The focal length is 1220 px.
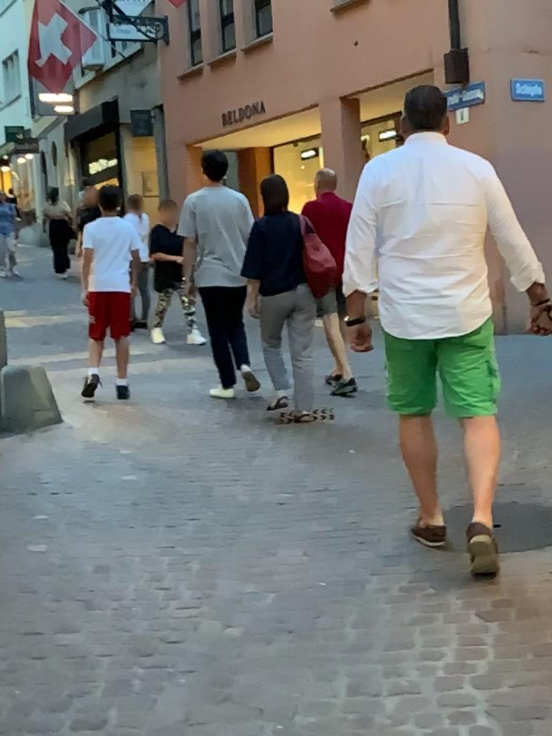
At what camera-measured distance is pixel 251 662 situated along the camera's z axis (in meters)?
3.75

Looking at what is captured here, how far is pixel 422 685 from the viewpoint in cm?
345

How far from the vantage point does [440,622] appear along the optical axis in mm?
3944

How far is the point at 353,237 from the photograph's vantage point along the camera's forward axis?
15.1 feet

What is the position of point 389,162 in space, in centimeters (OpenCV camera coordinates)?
(42, -77, 452)

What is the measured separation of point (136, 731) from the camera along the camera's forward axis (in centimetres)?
332

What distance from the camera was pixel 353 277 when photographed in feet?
15.1

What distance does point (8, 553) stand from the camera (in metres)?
5.06

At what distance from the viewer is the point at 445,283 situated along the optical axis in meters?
4.40

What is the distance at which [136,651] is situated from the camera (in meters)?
3.91
